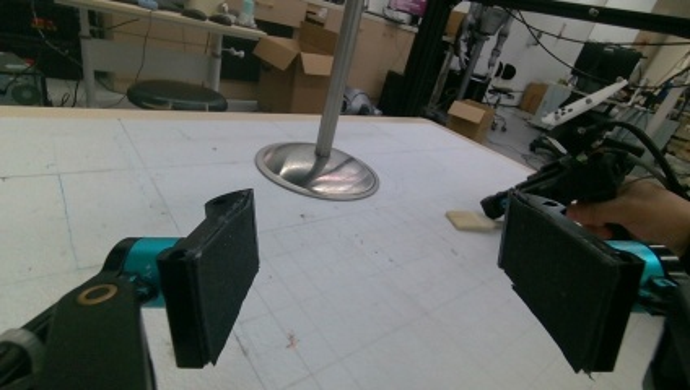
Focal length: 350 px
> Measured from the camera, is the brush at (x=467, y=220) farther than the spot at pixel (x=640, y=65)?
no
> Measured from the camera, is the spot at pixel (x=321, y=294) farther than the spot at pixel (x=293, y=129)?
no
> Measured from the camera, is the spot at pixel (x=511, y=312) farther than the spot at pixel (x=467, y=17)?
no
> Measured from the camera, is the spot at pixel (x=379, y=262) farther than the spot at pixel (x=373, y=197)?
no
